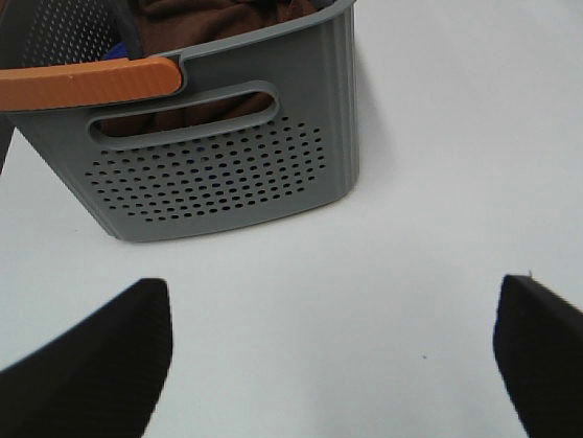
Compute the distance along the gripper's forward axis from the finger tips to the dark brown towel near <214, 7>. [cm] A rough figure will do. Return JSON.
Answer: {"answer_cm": 38}
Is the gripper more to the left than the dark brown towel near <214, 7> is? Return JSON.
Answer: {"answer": false}
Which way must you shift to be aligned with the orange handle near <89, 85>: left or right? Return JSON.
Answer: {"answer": "left"}
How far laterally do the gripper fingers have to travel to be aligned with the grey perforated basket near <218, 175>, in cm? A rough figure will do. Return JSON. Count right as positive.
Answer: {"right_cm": -8}
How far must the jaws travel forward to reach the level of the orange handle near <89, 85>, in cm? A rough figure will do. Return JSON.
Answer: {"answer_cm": 20}
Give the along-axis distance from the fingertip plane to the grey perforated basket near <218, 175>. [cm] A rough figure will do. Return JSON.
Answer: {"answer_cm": 26}
